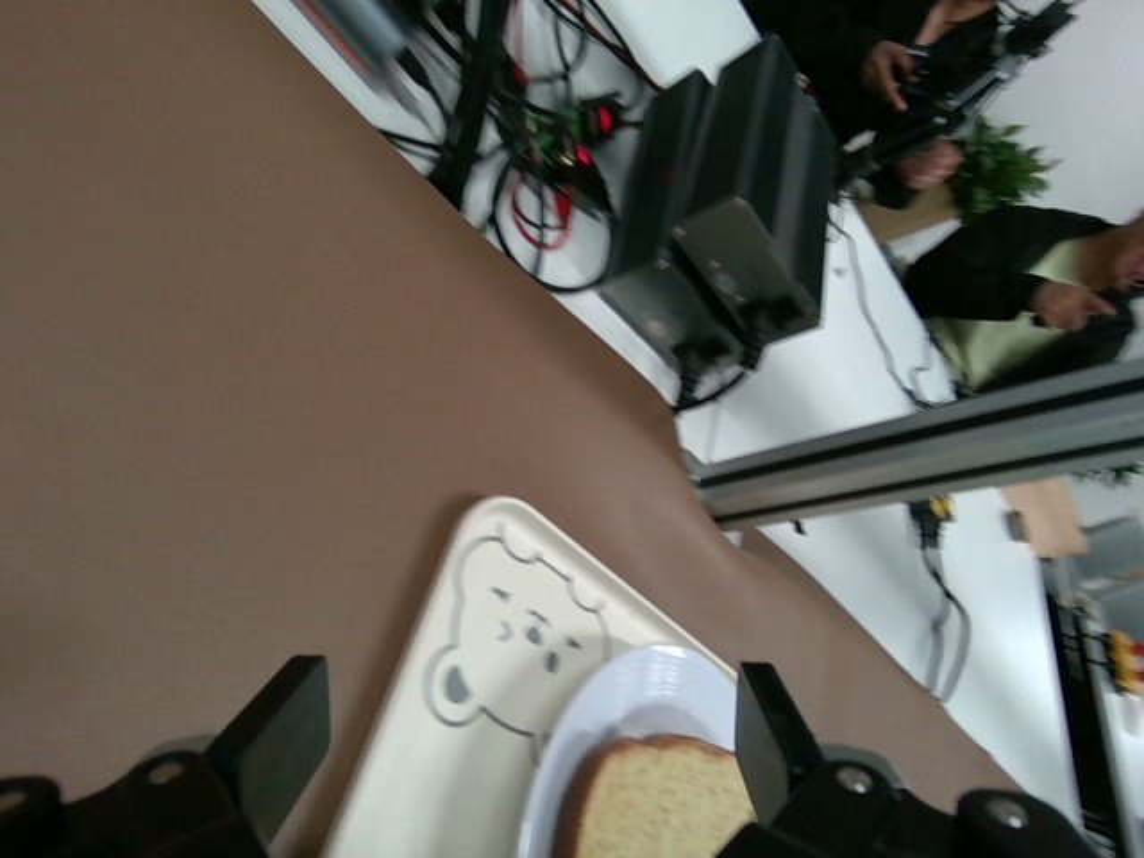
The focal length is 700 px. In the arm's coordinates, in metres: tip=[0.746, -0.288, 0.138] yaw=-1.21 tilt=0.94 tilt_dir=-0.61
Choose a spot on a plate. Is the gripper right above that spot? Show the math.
Plate: at (653, 689)
Going straight down, the gripper lands at: (262, 708)
Gap right in the picture ≈ 0.208 m
Gap up in the picture ≈ 0.008 m
Picture right, in the arm's axes = (cos(yaw), sin(yaw)) = (cos(-1.21), sin(-1.21)) = (0.353, -0.936)
Picture up, in the arm's axes = (-sin(yaw), cos(yaw)) = (0.936, 0.353)
Move = gap right × picture right + gap up × picture up = 0.208 × (0.353, -0.936) + 0.008 × (0.936, 0.353) = (0.081, -0.192) m
New position = tip + move = (0.746, -0.288) + (0.081, -0.192) = (0.827, -0.480) m
Distance to move = √(0.081² + (-0.192)²) = 0.208 m
Lined up (within 0.02 m)? 0.208 ≥ 0.02, so no
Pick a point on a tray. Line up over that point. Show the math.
Tray: at (526, 615)
Going straight down, the gripper lands at: (262, 708)
Gap right in the picture ≈ 0.133 m
Gap up in the picture ≈ 0.044 m
Picture right, in the arm's axes = (cos(yaw), sin(yaw)) = (cos(-1.21), sin(-1.21)) = (0.353, -0.936)
Picture up, in the arm's axes = (-sin(yaw), cos(yaw)) = (0.936, 0.353)
Move = gap right × picture right + gap up × picture up = 0.133 × (0.353, -0.936) + 0.044 × (0.936, 0.353) = (0.088, -0.109) m
New position = tip + move = (0.746, -0.288) + (0.088, -0.109) = (0.834, -0.397) m
Distance to move = √(0.088² + (-0.109)²) = 0.140 m
Lined up to begin with (within 0.02 m)? 0.140 ≥ 0.02, so no
